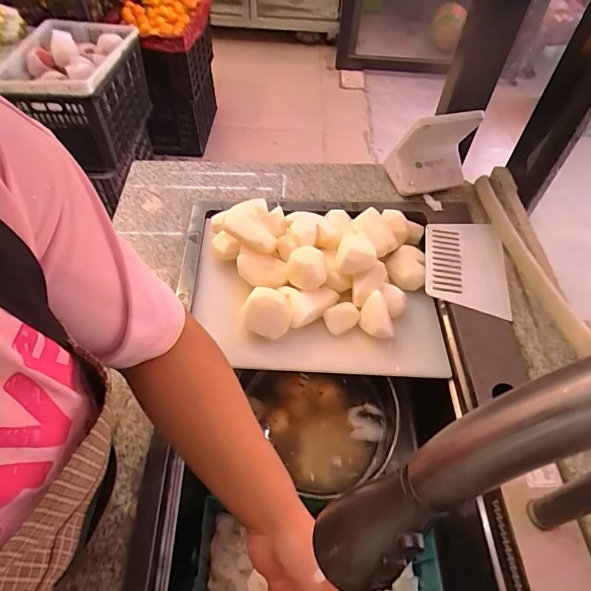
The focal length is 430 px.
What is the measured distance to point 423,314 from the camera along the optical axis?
673 millimetres

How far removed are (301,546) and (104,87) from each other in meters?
1.646

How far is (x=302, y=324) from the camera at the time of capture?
0.628 m

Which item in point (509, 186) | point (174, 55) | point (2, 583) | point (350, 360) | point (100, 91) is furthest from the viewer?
point (174, 55)

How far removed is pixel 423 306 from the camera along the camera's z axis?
26.66 inches

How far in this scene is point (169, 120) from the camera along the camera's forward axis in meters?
2.226

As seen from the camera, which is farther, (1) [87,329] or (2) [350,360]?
(2) [350,360]

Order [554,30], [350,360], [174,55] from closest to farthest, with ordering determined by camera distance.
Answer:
[350,360]
[174,55]
[554,30]

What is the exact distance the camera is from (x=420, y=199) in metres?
0.774

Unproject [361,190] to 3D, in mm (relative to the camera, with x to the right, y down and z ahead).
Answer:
(124, -196, 805)

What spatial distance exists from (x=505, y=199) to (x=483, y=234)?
0.065 m

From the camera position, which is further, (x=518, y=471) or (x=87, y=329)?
(x=87, y=329)

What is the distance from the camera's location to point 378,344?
2.053 feet

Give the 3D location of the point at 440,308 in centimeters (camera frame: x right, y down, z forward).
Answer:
(22.4, 2.0, 66.3)

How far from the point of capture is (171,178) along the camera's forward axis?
2.657 ft

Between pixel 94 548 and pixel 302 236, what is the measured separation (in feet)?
1.508

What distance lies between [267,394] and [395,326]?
0.771 ft

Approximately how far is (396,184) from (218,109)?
215.6 centimetres

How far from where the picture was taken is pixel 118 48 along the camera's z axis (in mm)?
1662

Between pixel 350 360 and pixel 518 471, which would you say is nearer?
pixel 518 471

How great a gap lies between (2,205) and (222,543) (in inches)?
21.71

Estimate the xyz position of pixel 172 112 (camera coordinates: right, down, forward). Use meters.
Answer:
(-0.620, -0.927, 2.177)

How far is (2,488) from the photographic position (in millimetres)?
242
